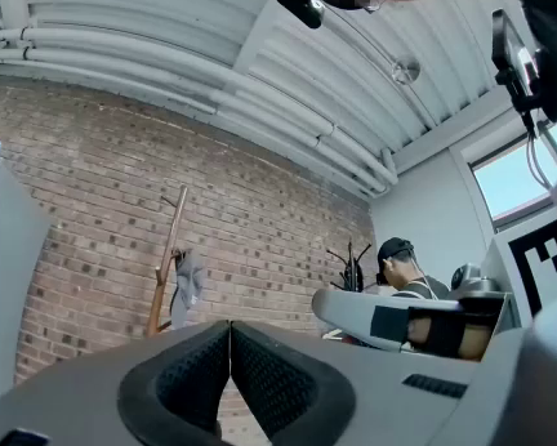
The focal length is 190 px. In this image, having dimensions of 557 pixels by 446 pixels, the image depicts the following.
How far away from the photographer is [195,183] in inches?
43.69

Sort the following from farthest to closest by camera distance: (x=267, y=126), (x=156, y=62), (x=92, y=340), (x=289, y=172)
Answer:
1. (x=289, y=172)
2. (x=267, y=126)
3. (x=156, y=62)
4. (x=92, y=340)

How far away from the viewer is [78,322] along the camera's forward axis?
502mm

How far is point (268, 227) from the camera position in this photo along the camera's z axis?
4.375ft

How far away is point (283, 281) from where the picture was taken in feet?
4.096

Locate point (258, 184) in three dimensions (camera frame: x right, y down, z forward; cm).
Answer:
(-14.2, -28.2, 142.3)

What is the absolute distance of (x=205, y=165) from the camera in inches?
47.46

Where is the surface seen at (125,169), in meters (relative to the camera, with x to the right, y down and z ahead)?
(-0.848, -0.321, 0.864)

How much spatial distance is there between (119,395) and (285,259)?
4.291 ft

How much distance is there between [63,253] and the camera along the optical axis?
1.799ft

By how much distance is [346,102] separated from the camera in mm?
1628

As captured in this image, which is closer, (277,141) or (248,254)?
(248,254)

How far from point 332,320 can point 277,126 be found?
147.8 centimetres

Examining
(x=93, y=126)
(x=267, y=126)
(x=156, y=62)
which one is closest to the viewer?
(x=93, y=126)

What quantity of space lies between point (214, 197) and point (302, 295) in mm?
877

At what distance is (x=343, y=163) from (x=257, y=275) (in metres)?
1.283

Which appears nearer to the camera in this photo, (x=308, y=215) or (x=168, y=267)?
(x=168, y=267)

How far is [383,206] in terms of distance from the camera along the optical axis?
223.0 cm

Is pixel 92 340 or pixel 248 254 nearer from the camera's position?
pixel 92 340

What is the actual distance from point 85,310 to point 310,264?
1.396 m

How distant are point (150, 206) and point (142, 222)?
10.1 cm

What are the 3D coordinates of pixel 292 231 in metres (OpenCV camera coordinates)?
(0.100, 0.061, 1.449)

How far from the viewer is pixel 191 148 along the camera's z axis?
1.185 meters
